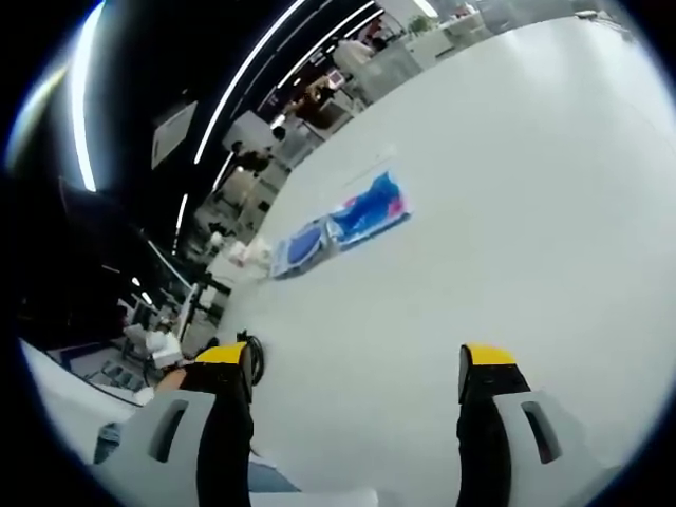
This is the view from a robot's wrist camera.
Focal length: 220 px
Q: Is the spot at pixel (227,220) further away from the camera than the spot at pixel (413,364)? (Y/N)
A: Y
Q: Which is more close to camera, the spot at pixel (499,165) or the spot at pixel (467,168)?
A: the spot at pixel (499,165)
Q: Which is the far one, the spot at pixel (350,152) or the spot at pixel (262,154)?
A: the spot at pixel (262,154)
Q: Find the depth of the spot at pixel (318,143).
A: about 3.041 m
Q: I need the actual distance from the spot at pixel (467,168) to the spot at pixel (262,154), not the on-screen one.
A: about 3.812 m
